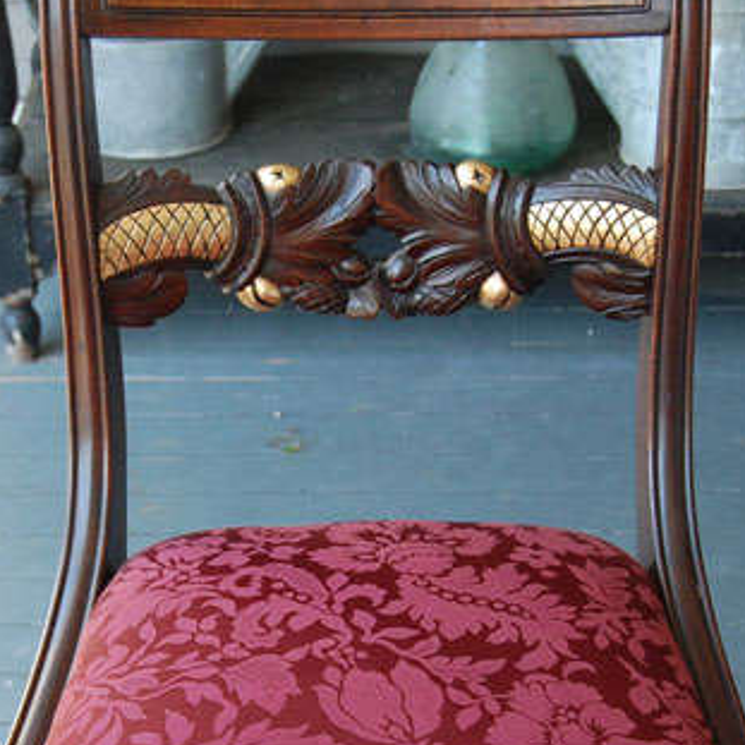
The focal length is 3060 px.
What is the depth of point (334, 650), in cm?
178.1
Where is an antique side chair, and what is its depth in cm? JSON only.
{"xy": [372, 662], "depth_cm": 177.2}
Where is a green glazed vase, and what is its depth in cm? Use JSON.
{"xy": [492, 104], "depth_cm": 301.9}
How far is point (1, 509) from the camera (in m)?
2.826
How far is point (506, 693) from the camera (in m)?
1.751
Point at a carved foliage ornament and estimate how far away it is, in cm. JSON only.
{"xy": [396, 197], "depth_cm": 186.5}
